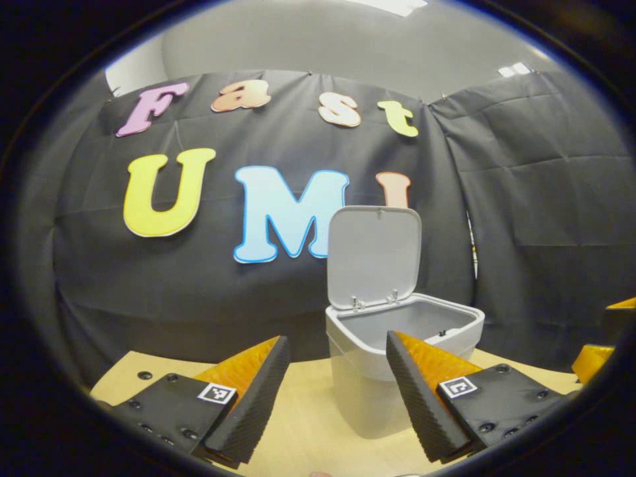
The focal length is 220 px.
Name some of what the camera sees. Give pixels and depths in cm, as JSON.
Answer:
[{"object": "bin", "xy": [372, 371], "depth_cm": 20.1}]

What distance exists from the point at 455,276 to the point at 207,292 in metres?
1.010

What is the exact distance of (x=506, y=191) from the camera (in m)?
0.640

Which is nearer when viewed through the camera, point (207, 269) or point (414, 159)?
point (207, 269)

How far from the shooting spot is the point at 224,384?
2.75 inches

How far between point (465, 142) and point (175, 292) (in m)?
1.510

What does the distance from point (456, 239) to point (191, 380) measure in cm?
104.0

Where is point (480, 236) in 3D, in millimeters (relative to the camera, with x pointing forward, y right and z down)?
(757, 736, -19)

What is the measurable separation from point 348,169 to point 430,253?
520mm

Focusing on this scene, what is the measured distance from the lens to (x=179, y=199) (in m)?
0.546

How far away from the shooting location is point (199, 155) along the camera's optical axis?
572mm

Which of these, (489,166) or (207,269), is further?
(489,166)

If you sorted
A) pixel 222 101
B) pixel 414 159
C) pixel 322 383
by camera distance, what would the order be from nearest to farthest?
pixel 322 383 → pixel 222 101 → pixel 414 159

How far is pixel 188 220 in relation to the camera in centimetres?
56.0

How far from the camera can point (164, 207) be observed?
21.41 inches

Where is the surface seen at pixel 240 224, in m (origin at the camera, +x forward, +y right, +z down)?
(0.601, -0.231, -0.049)

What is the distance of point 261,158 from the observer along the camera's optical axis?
0.657m

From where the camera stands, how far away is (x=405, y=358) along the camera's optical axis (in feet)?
0.301
